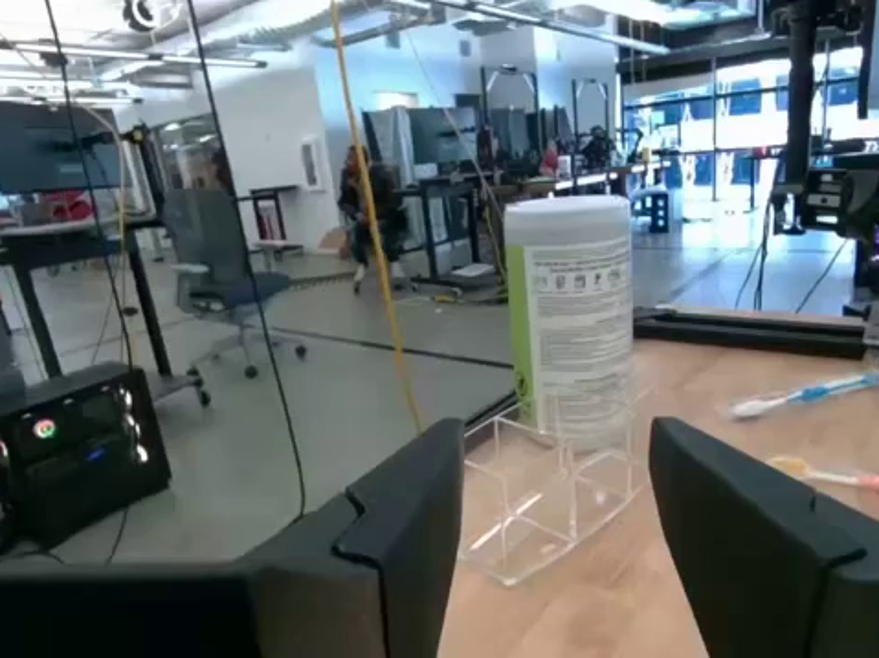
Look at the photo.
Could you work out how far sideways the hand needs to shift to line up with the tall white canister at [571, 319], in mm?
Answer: right 49
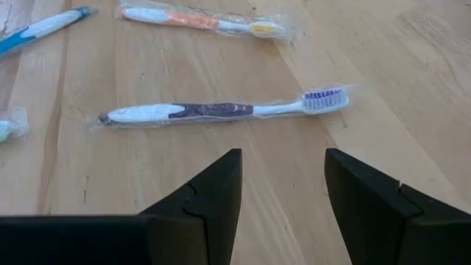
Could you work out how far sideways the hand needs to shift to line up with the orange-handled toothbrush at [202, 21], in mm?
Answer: left 62
